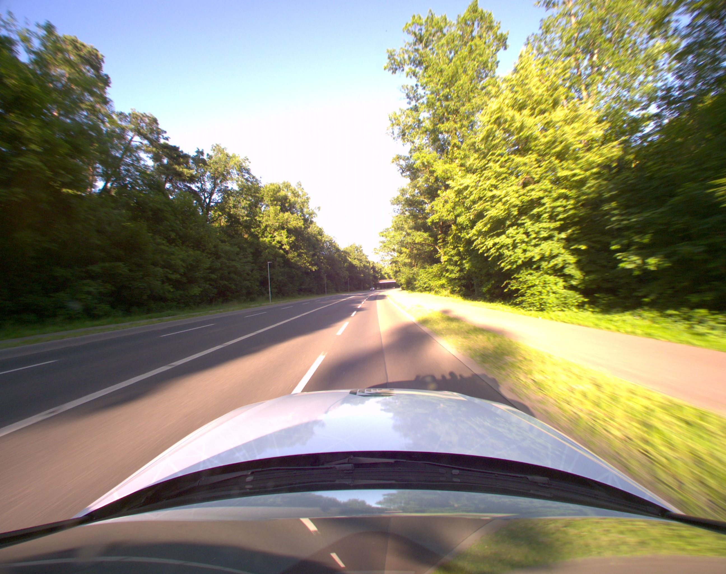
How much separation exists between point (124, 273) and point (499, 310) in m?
22.4

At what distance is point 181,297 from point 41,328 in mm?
10485

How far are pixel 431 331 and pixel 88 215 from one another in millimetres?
18777

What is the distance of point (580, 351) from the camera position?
233 inches

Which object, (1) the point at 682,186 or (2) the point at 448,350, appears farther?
(1) the point at 682,186

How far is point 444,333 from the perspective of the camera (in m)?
8.87

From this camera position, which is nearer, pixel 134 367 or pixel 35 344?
pixel 134 367

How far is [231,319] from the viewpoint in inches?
568

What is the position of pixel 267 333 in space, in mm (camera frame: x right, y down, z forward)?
(-3491, 1663, 9439)

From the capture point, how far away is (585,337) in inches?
286

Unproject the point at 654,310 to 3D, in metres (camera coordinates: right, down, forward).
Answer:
(9.01, 0.77, 8.53)

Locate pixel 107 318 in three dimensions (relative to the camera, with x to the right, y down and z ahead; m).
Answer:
(-15.72, 1.96, 16.42)

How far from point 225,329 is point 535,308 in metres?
13.8

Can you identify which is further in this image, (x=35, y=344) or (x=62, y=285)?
(x=62, y=285)

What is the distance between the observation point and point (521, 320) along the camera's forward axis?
10978 millimetres

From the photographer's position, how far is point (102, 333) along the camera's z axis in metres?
10.6

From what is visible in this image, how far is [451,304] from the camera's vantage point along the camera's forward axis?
2122 cm

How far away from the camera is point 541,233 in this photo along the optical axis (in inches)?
489

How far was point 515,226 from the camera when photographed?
15.4 meters

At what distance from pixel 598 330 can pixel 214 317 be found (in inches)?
696

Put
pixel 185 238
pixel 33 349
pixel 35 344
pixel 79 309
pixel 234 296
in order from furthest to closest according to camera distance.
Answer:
pixel 234 296, pixel 185 238, pixel 79 309, pixel 35 344, pixel 33 349

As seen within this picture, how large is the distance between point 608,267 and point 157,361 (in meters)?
15.0

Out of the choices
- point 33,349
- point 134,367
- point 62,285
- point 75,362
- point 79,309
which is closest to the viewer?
point 134,367
